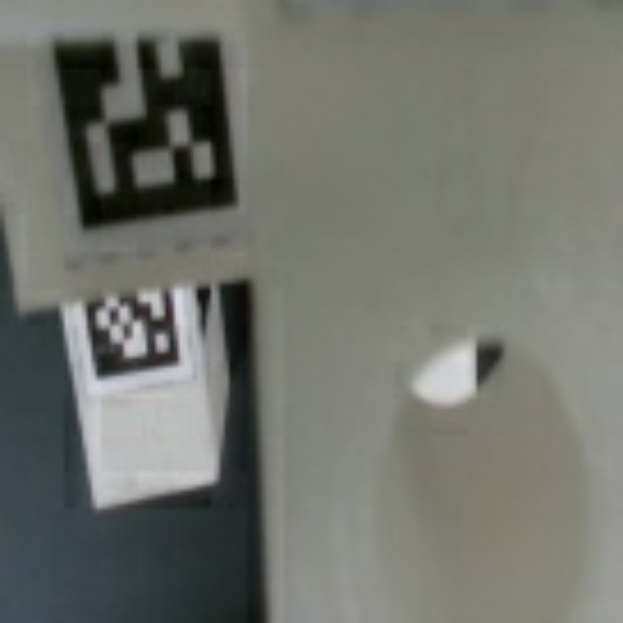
viewer distance to point (x=29, y=524): 0.23 m.
camera-to-point (x=249, y=322) distance: 0.21 m.
point (x=52, y=414) depth: 0.22 m.
point (x=75, y=373) depth value: 0.18 m.
nearer to lens (point (x=144, y=606) / point (x=135, y=368)): Point (x=135, y=368).
distance between point (x=144, y=606) and point (x=75, y=373): 0.07 m.
